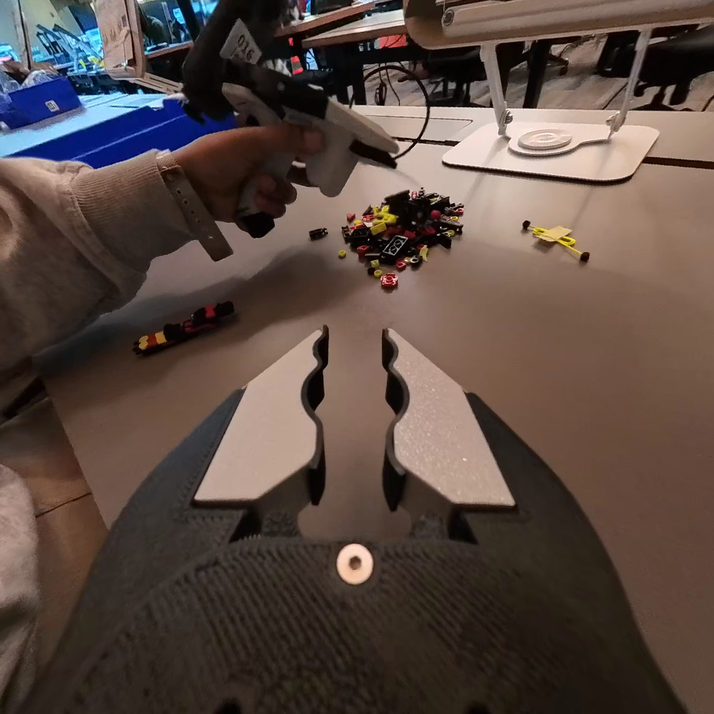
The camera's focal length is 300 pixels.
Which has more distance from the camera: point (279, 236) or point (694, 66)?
point (694, 66)
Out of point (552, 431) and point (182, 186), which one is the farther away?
point (182, 186)
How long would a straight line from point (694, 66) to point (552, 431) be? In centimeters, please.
237.2 cm
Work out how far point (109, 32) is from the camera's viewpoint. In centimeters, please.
91.8 cm
